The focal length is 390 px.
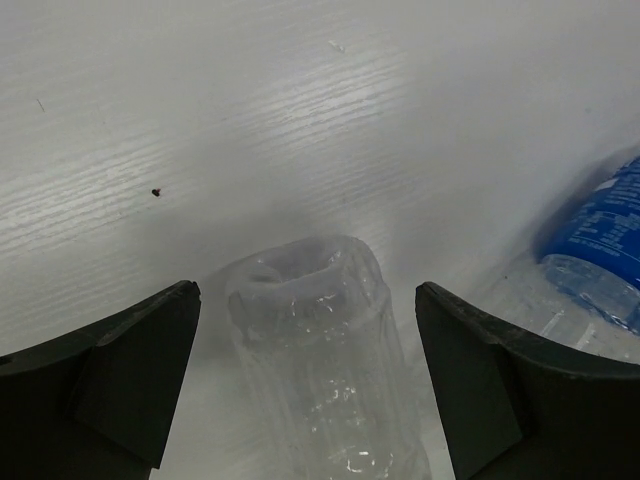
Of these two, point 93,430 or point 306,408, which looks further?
point 306,408

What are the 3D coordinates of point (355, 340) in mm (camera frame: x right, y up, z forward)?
(15, -45, 185)

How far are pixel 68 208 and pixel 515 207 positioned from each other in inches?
8.18

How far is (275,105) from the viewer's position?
6.53 inches

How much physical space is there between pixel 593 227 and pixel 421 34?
0.386 ft

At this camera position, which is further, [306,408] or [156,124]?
[306,408]

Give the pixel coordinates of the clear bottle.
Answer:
(320, 370)

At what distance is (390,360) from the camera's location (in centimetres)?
19.6

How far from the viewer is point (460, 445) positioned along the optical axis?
0.10 m

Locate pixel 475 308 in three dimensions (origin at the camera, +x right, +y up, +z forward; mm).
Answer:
(43, -18, 111)

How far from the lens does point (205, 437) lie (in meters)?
0.19

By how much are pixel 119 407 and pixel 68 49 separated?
0.13 meters

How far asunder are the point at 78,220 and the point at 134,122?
0.05 metres

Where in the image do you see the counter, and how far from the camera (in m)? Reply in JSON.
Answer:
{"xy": [300, 120], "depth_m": 0.169}

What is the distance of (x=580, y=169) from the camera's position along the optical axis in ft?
0.68

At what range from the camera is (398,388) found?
0.659ft

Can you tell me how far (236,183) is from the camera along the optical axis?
16.8 cm

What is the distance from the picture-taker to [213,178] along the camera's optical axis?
166 millimetres

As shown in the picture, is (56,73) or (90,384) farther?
(56,73)
